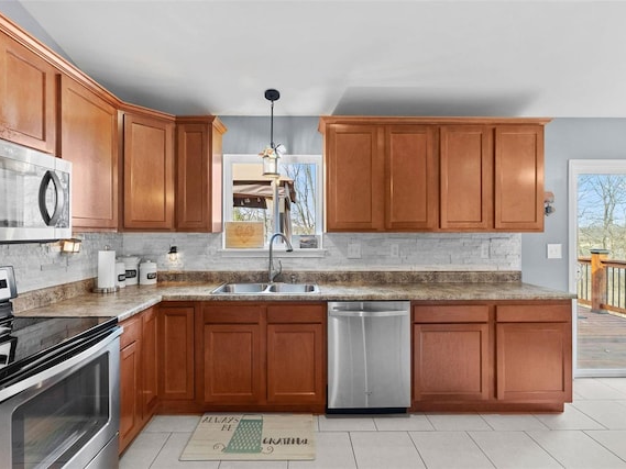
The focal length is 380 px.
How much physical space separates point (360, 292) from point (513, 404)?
4.50 feet

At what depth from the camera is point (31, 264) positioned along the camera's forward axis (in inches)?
89.6

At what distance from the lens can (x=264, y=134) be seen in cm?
345

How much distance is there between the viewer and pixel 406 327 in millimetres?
2716

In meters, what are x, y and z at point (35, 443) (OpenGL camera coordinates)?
(-1.04, -0.78, -1.42)

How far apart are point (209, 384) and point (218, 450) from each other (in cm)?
50

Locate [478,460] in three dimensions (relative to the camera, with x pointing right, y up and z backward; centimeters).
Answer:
(97, -133, -224)

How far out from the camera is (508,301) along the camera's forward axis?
275cm

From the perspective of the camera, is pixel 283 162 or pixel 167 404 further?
pixel 283 162

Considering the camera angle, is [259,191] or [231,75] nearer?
[231,75]

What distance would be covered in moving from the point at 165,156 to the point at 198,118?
1.33 feet

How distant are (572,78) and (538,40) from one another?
0.67 metres

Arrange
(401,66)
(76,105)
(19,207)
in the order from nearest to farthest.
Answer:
(19,207), (76,105), (401,66)

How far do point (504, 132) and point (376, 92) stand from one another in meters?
1.09

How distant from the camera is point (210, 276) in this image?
11.1 feet

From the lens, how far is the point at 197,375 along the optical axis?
107 inches

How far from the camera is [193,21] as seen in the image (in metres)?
2.22

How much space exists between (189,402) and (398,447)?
147 centimetres

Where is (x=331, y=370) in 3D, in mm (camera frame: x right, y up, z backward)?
(133, -975, -2712)

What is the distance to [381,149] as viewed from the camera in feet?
10.1

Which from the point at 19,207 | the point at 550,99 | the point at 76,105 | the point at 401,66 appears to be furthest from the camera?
the point at 550,99

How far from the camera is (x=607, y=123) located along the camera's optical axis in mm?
3506
